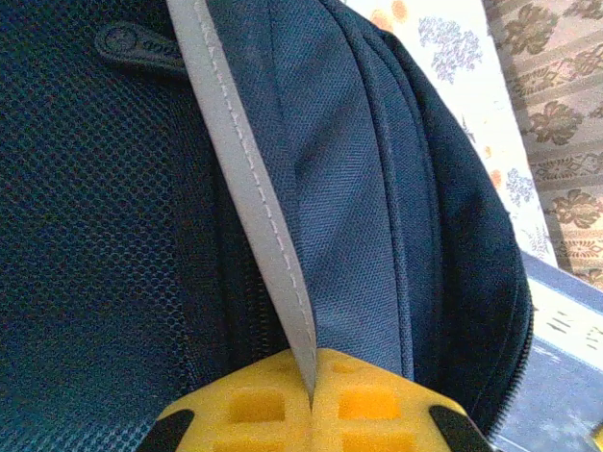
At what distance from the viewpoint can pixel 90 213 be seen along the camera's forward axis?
0.09 meters

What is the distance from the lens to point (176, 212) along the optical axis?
0.10 metres

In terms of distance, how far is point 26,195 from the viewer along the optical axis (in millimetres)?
85

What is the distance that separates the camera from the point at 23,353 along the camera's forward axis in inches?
3.24

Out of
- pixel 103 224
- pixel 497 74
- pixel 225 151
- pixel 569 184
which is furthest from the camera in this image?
pixel 569 184

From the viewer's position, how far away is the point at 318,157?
0.11 meters

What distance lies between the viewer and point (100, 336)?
0.09 meters

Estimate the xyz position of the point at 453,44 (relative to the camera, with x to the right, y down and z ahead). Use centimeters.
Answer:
(19.3, -23.0, 47.1)

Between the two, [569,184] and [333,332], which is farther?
[569,184]

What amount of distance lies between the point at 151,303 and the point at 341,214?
5.6cm

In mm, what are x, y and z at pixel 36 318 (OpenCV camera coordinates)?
(-60, 21, 84)

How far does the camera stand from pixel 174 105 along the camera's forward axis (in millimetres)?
98

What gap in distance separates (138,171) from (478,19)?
1.845 ft

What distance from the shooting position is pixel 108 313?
0.291ft

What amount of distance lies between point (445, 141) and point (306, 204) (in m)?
0.07

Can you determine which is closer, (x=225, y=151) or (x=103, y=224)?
(x=225, y=151)

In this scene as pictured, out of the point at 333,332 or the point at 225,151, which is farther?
the point at 333,332

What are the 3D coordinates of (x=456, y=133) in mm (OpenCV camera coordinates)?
(57, -34, 137)

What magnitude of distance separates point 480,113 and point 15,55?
52.0 cm

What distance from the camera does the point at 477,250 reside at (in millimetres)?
132

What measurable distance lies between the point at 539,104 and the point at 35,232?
0.67 meters

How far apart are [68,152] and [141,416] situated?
0.07 metres

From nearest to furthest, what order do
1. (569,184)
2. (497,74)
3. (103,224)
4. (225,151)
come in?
(225,151) → (103,224) → (497,74) → (569,184)
